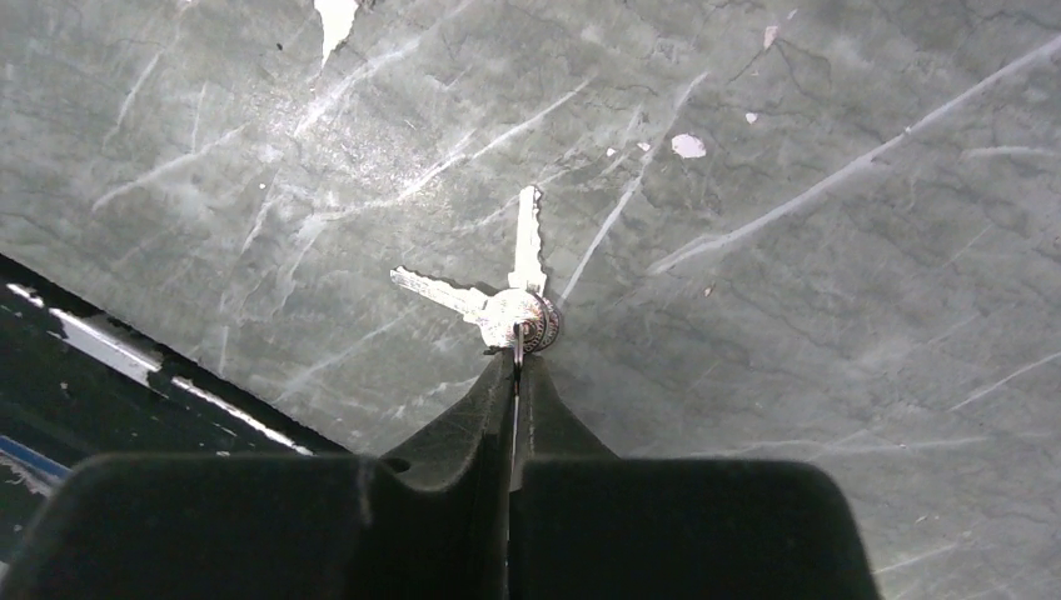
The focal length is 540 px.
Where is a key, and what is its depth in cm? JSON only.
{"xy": [528, 275], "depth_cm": 14.6}
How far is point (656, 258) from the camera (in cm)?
14.1
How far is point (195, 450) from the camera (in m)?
0.179
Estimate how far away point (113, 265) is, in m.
0.156
